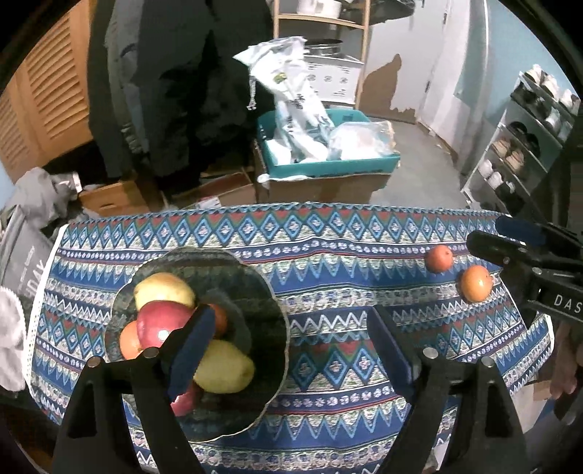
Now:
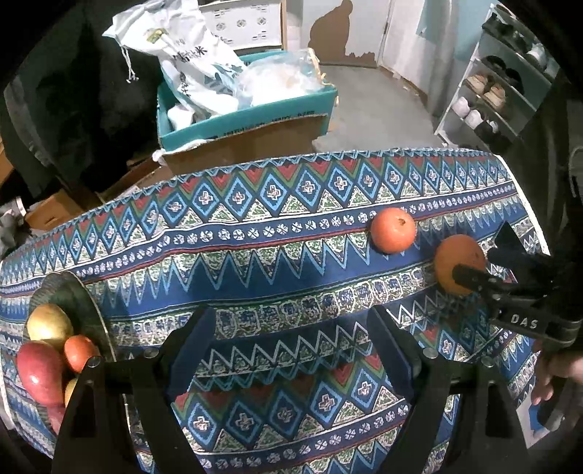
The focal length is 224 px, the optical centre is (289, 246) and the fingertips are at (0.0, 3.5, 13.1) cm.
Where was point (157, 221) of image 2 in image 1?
[301, 229]
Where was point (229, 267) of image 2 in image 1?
[356, 266]
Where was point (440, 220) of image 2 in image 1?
[464, 257]
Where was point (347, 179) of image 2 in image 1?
[415, 225]
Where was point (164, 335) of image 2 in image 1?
[310, 305]
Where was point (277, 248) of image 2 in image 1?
[380, 260]
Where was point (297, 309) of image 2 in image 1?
[392, 295]
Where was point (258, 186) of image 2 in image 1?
[368, 221]
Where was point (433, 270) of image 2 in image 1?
[459, 287]
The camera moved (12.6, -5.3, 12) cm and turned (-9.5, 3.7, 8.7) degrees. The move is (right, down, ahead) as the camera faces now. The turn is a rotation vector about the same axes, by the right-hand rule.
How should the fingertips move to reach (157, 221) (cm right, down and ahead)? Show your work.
Same point in image 1: (301, 229)
Lens distortion: too large to triangulate
Estimated depth ≈ 20.4 cm
Right of the camera ≈ -13.8 cm
Down from the camera ≈ -2.6 cm
Offset = (right, down, depth) - fingertips = (-13.8, -2.6, 20.4) - (0.0, 3.5, 13.1) = (-13.8, -6.1, 7.3) cm
Would the fingertips close on that exact spot? no
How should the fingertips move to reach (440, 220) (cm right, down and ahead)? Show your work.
Same point in image 1: (464, 257)
Lens distortion: large, but it has little effect on this depth
Corrected for the turn = (464, 257) rotated by (9.5, -3.7, -8.7) degrees = (441, 195)
Disparity in y = 195 - 220 = -25 px
Pixels from centre = 195 - 246 = -51 px
Depth = (focal length · move down - pixels from centre · move ahead) / disparity = (224 · (-5.3) - (-51) · 12) / (-25) = (-1187.2 - (-612)) / (-25) = -575.2 / (-25) = 23.0 cm
Right of the camera ≈ 18.5 cm
Down from the camera ≈ -3.2 cm
Offset = (right, down, depth) - fingertips = (18.5, -3.2, 23.0) - (0.0, 3.5, 13.1) = (18.5, -6.7, 9.9) cm
Would the fingertips close on that exact spot? no
